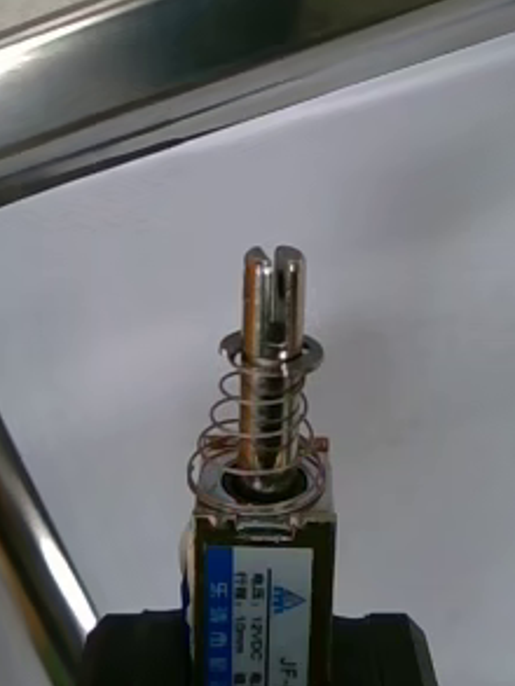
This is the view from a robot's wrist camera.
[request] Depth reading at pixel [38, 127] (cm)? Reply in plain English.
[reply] Depth: 9 cm.
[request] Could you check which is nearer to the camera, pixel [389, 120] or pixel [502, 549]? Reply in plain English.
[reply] Looks like pixel [389, 120].
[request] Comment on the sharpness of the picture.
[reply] Somewhat soft and low in detail
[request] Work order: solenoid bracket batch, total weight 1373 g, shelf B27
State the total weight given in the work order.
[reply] 1373 g
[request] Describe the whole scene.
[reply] A small solenoid with a label on its body stands upright at the bottom of the view, its slotted metal plunger pointing up through a coiled spring. Dark parts sit on either side of it, and behind it is a plain pale surface. Shiny metal bars or edges cross the top and the lower left.
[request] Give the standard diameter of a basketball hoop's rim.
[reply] 18 inches (about 46 cm)
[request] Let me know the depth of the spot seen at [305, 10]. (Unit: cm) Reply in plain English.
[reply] Somewhere near 9 cm.
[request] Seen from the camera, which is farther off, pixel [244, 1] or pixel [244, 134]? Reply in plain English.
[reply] Pixel [244, 134] is deeper.
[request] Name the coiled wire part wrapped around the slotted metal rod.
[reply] A spring
